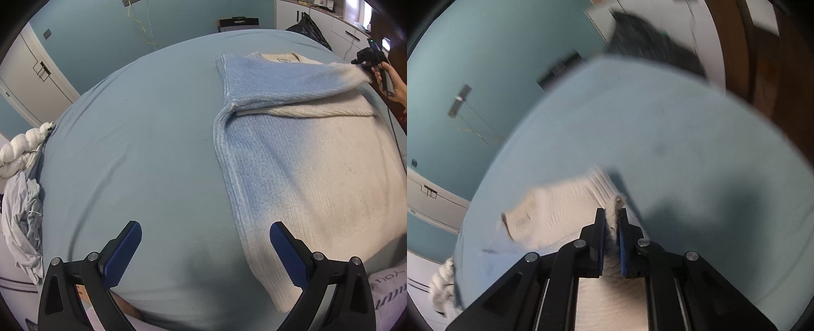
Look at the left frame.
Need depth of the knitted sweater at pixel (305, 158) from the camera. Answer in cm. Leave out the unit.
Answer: 24.4
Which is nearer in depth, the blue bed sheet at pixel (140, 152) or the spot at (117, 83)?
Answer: blue bed sheet at pixel (140, 152)
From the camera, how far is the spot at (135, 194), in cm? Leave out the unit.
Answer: 28.2
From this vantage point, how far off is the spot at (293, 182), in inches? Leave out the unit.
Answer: 9.1
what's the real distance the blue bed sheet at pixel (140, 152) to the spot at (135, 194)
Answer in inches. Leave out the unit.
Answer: 3.6
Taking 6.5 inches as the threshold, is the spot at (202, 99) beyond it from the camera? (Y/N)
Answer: Y.
